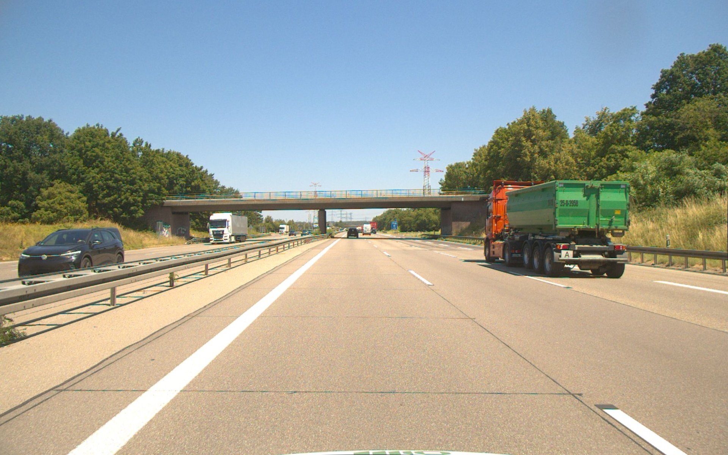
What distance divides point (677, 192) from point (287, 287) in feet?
105

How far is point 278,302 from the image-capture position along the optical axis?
12.6 meters

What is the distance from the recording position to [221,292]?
14.5 meters

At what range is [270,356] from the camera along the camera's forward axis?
7332 mm

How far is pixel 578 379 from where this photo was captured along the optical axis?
6.29 m

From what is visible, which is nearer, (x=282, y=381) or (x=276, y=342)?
(x=282, y=381)

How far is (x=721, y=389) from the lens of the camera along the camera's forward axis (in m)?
5.95

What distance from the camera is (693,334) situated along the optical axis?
9.13m

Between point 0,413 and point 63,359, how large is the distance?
2.23m

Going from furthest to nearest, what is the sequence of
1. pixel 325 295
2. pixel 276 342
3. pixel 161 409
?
pixel 325 295 > pixel 276 342 > pixel 161 409

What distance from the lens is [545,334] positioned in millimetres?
9009

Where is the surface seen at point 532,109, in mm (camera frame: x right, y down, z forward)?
(20433, -13817, 77182)

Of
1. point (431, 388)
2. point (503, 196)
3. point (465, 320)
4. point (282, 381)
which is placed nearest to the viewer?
point (431, 388)

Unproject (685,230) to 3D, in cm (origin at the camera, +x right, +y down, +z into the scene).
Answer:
(1549, 32, 3002)

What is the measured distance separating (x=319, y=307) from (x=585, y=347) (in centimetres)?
534

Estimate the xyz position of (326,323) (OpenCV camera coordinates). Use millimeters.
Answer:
(-703, 1540, 9909)

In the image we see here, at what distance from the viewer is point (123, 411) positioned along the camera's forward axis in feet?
16.8

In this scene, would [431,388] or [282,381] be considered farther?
[282,381]

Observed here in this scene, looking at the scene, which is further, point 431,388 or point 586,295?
point 586,295

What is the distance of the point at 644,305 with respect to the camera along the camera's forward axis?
41.4 feet

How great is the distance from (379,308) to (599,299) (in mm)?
5296

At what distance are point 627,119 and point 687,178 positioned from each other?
41064 millimetres

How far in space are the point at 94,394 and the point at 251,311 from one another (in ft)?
18.4
